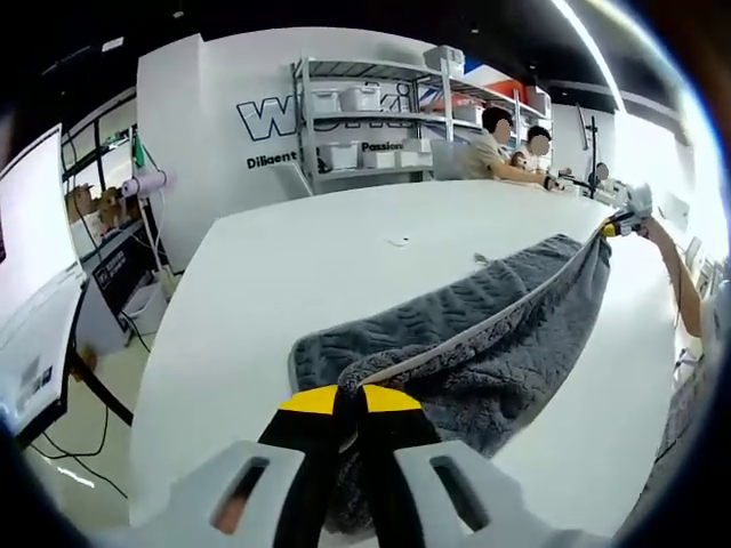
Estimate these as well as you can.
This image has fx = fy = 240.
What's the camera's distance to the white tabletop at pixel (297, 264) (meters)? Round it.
0.43 m
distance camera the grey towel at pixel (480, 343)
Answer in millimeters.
184 mm
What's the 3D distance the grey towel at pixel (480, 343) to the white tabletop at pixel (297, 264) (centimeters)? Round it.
33 cm
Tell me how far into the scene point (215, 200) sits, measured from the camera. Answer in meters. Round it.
2.08 m
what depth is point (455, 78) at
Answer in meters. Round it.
1.92 m
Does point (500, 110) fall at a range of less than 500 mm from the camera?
No
